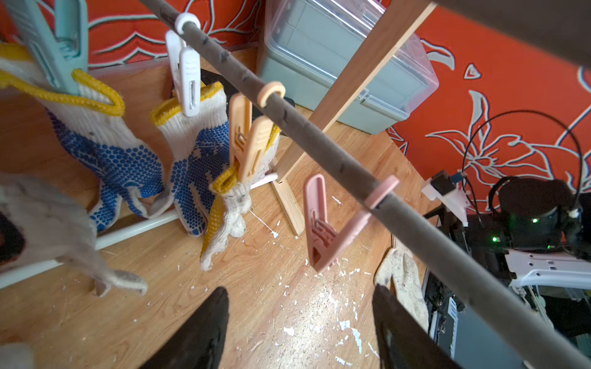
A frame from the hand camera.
The straight-line distance between the gripper tips and the empty pink clip near (323,223) is 3.5 centimetres.
I need to move sideways to line up with the orange clip near (250,150), and the move is 2.9 centimetres to the left.
The range from the camera to the orange clip near (250,150) is 12.4 centimetres.
Seen from the wrist camera, the orange clip near (250,150) sits off the gripper axis vertically, at 4.6 centimetres up.
